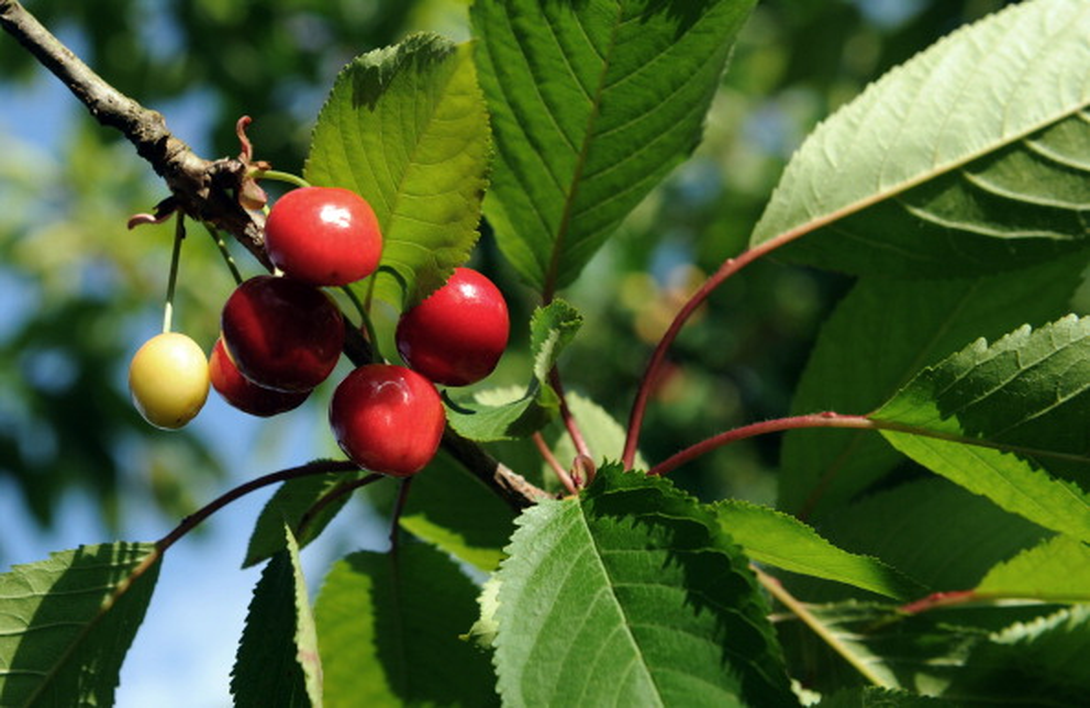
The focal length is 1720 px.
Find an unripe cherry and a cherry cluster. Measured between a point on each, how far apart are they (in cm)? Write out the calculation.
Unripe cherry: pixel (169, 380), depth ≈ 28.4 cm
Cherry cluster: pixel (312, 342), depth ≈ 26.7 cm
Offset in the image plane ≈ 2.7 cm
Depth offset = 28.4 - 26.7 = 1.7 cm
Total distance = √(offset in the image plane² + depth offset²) = √(2.7² + 1.7²) = 3.2 cm
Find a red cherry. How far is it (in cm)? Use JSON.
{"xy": [283, 332], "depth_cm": 26.3}
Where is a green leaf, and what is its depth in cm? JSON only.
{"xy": [892, 358], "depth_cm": 33.6}
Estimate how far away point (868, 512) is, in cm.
34.2
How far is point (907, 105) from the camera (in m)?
0.317
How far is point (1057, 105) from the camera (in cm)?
30.7
